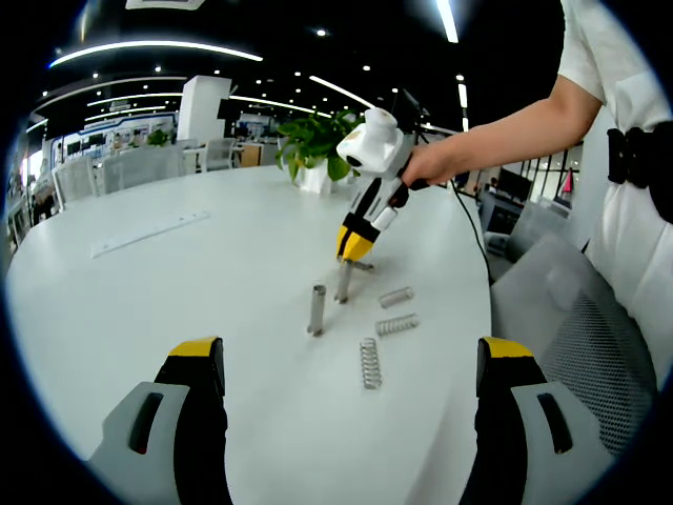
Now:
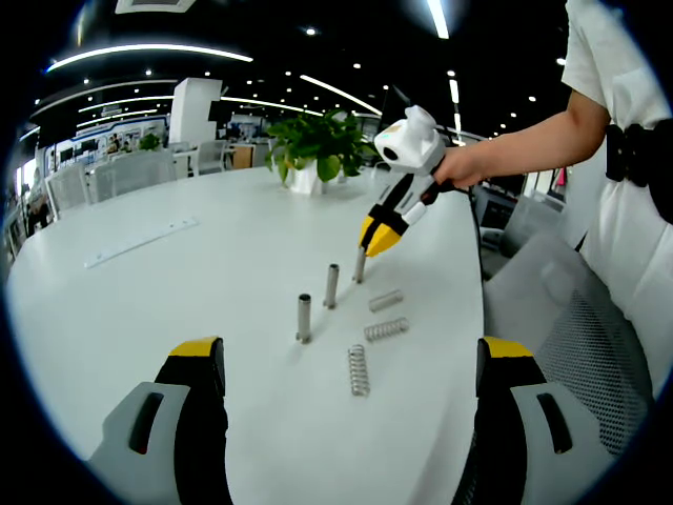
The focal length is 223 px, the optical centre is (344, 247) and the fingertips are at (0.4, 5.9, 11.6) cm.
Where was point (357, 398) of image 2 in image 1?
[368, 391]
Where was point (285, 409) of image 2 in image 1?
[294, 403]
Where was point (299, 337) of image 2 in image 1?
[310, 330]
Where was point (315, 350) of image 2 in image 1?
[327, 344]
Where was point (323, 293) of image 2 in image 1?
[335, 287]
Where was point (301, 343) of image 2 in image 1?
[312, 336]
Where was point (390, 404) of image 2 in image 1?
[401, 398]
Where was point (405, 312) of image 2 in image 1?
[415, 309]
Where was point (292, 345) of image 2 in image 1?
[303, 338]
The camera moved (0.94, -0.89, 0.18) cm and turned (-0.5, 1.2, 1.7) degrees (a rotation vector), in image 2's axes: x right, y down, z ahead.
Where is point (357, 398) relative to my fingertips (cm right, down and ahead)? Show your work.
Same point in image 1: (368, 391)
Lens distortion: too large to triangulate
Depth ≈ 16.3 cm
Right of the camera ≈ 1.1 cm
Down from the camera ≈ 13.3 cm
Offset = (right, down, depth) − fingertips = (1.1, 13.3, 16.3) − (0.4, 5.9, 11.6) = (0.7, 7.4, 4.7) cm
If I closed now, would that point be between the fingertips? no
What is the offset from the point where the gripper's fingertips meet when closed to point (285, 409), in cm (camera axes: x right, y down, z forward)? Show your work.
Same point in image 1: (294, 403)
Lens distortion: too large to triangulate
Depth ≈ 14.3 cm
Right of the camera ≈ -4.9 cm
Down from the camera ≈ 13.4 cm
Offset = (right, down, depth) − fingertips = (-4.9, 13.4, 14.3) − (0.4, 5.9, 11.6) = (-5.3, 7.5, 2.7) cm
If I closed now, would that point be between the fingertips? no
